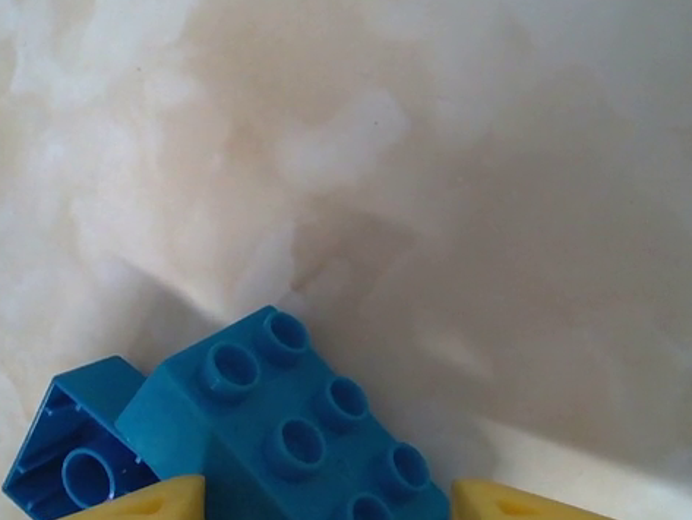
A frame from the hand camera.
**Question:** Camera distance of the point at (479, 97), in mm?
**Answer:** Its depth is about 103 mm.

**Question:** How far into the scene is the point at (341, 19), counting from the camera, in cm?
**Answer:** Its depth is about 10.9 cm.

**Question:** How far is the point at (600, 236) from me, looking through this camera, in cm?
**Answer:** 9.8 cm, roughly.

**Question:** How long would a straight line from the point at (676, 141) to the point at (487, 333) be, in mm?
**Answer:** Somewhere around 44 mm.

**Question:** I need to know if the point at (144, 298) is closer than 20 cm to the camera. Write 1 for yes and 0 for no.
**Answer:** 1

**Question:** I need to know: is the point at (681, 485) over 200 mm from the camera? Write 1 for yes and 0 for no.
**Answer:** 0

